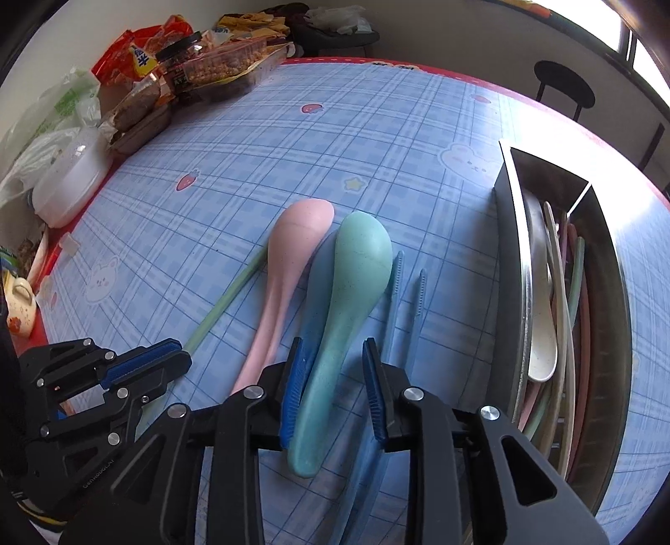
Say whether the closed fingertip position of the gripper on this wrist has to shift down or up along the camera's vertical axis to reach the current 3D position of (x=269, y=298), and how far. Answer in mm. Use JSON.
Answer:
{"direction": "up", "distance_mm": 25}

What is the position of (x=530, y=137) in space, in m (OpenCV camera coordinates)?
(0.226, -0.163, 0.196)

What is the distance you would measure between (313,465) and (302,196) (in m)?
0.173

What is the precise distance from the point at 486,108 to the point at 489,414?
1.090 ft

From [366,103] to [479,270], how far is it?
22.3 centimetres

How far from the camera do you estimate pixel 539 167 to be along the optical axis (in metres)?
0.132

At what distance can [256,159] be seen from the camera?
0.705 feet

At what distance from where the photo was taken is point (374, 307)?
0.460ft

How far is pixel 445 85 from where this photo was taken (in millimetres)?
257

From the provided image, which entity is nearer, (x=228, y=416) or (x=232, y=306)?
(x=228, y=416)

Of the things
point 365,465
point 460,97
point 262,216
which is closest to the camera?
point 365,465

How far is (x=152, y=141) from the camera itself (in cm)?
30.3

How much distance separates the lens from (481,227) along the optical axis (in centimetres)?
15.4

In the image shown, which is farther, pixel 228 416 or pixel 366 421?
pixel 366 421

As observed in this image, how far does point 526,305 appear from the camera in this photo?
0.089 meters

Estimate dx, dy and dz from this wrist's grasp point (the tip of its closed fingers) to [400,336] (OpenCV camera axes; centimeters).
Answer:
(3.4, -0.6, 0.2)

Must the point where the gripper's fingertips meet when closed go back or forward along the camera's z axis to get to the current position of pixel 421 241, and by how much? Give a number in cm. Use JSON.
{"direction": "forward", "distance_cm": 2.6}

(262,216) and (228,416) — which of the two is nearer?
(228,416)

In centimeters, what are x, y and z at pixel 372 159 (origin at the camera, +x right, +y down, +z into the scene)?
(3.2, -9.8, 19.4)

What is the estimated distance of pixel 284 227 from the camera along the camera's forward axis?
0.152 m

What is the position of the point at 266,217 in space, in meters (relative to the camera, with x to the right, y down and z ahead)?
(-0.049, -0.045, 0.180)

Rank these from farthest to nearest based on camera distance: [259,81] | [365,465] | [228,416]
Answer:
1. [259,81]
2. [365,465]
3. [228,416]

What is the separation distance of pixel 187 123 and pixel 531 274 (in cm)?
44.8

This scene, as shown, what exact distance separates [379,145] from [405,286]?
13.5 cm

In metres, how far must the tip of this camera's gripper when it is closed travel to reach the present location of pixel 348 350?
0.008

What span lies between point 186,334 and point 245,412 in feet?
0.359

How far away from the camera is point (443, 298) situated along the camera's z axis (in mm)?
137
